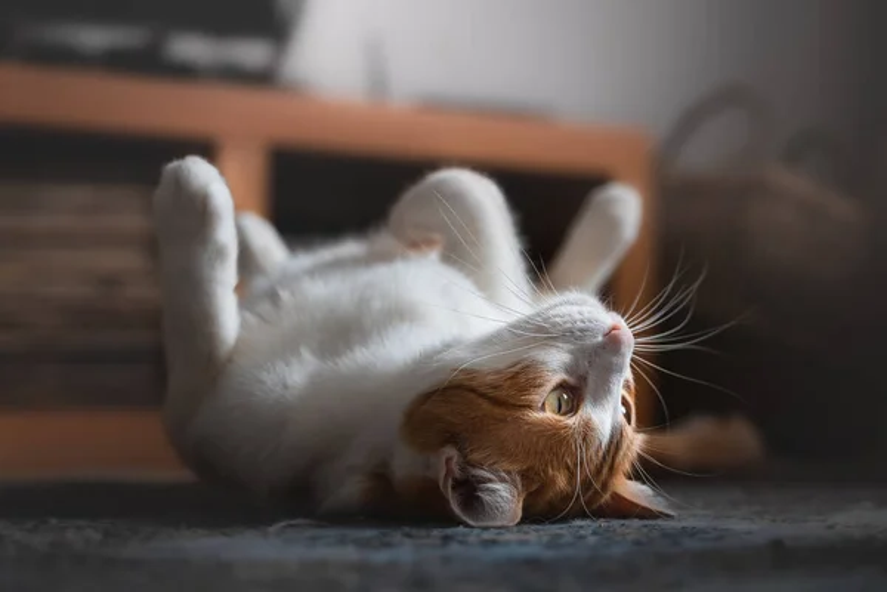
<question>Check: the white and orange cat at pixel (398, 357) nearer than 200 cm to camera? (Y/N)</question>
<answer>Y</answer>
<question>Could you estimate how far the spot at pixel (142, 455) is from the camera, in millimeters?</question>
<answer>1137 mm</answer>
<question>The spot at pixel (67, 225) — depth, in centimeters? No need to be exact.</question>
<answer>112 cm</answer>
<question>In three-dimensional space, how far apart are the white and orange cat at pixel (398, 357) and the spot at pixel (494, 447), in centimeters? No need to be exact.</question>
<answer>9 cm</answer>
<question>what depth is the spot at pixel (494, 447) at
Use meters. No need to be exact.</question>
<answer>0.71 m</answer>
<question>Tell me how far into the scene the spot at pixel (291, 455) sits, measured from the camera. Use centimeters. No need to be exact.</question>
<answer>76 cm</answer>
